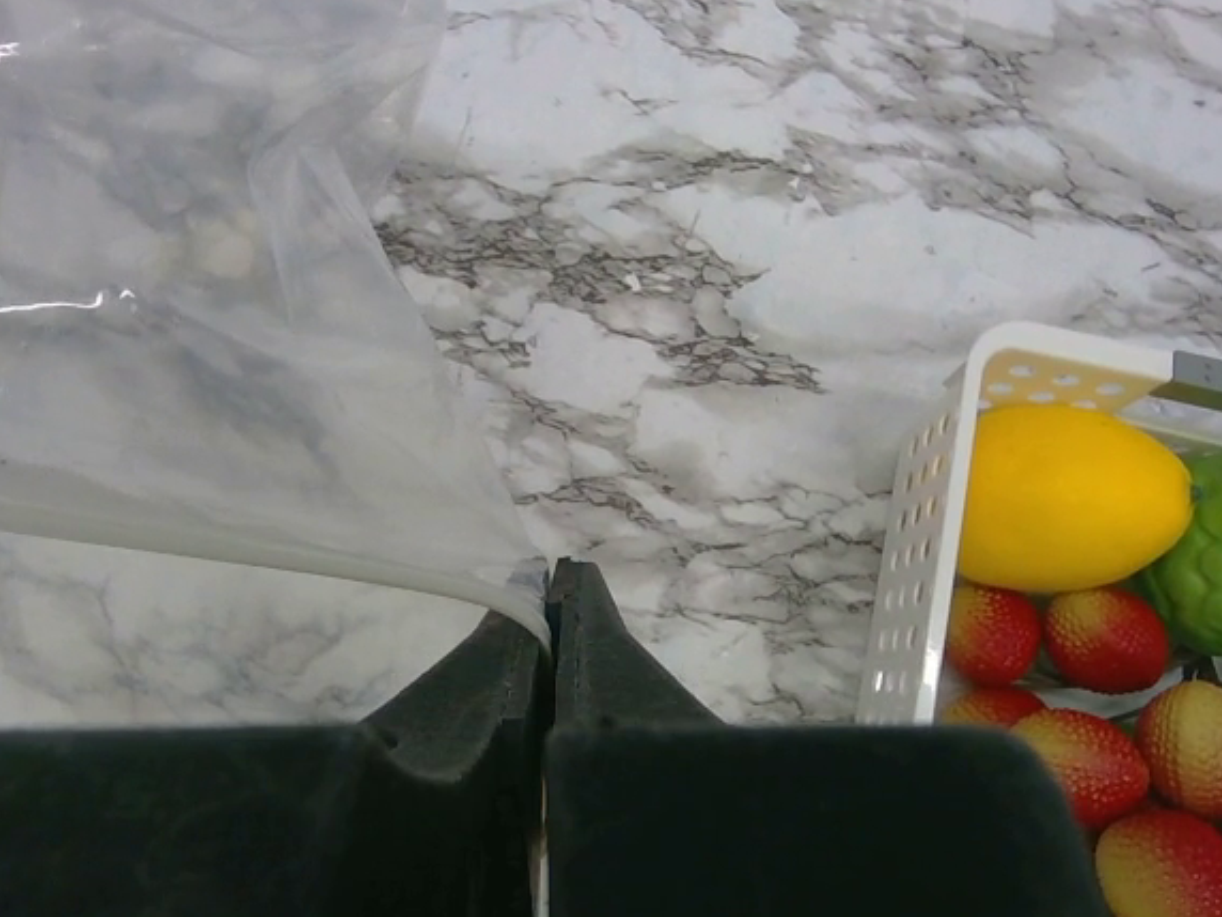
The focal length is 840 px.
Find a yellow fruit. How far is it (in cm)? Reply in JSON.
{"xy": [1077, 499], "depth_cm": 26.0}
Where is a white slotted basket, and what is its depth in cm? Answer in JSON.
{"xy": [1022, 362], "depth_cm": 27.1}
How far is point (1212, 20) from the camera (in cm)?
39.0
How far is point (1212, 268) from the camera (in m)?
0.363
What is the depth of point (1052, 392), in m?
0.283
